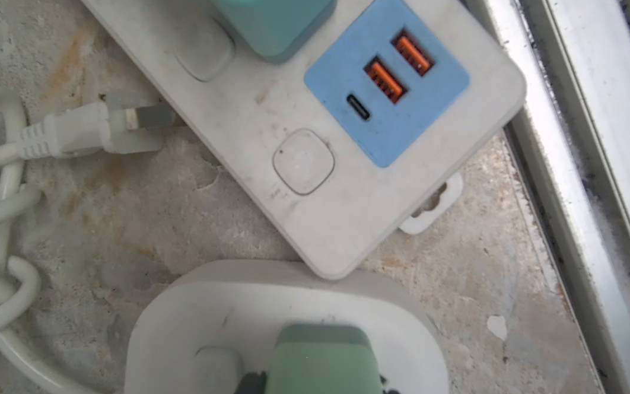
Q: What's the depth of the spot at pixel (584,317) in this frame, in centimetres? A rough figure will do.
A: 14 centimetres
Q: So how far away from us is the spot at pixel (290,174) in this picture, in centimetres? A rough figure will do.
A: 11 centimetres
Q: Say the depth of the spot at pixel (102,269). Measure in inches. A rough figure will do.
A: 6 inches
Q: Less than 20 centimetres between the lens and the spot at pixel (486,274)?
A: Yes
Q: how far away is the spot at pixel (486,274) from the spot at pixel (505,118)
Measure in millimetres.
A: 56 millimetres
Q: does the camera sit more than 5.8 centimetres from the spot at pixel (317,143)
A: Yes
